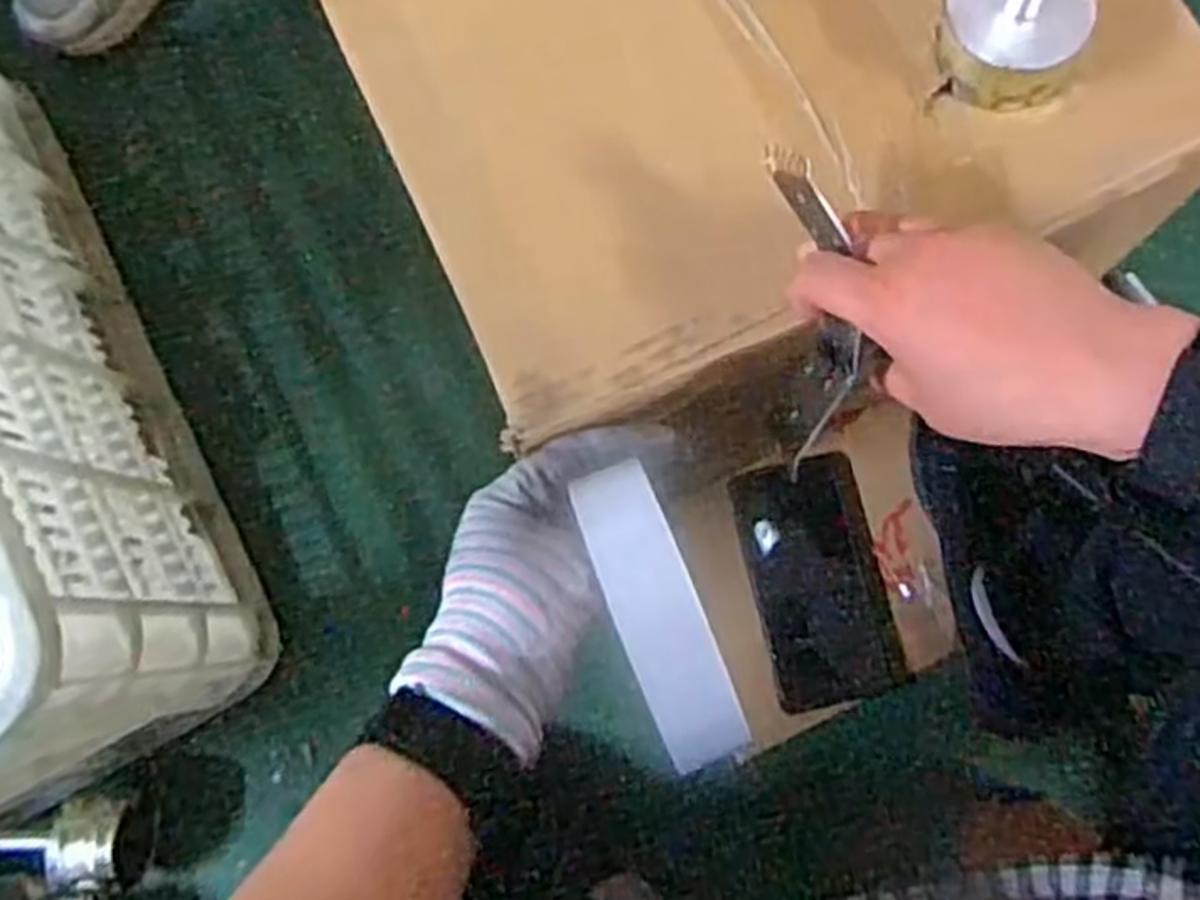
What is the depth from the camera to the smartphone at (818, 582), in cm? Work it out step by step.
Opposite edges: (782, 463), (843, 705)
Physical size across the view ≈ 17.4 cm
Apparent size = √((843 - 782)² + (705 - 463)²) = 250 px
Focal length ≈ 1120 px
Distance from the camera = focal length · physical size / apparent size = 1120 · 17.4 / 250 = 78.0 cm
